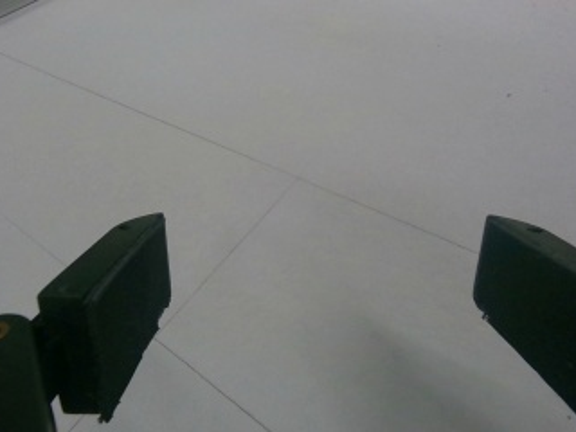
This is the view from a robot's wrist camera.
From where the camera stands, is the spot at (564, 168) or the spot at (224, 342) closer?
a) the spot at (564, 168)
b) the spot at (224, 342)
b) the spot at (224, 342)
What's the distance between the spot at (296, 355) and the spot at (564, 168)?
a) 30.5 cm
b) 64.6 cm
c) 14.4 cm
c) 14.4 cm
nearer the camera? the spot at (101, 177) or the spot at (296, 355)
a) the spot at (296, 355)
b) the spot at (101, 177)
a) the spot at (296, 355)
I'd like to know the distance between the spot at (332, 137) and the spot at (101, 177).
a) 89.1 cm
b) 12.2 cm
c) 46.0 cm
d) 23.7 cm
b) 12.2 cm
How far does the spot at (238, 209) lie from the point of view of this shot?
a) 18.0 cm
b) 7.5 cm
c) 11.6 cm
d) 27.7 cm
a) 18.0 cm
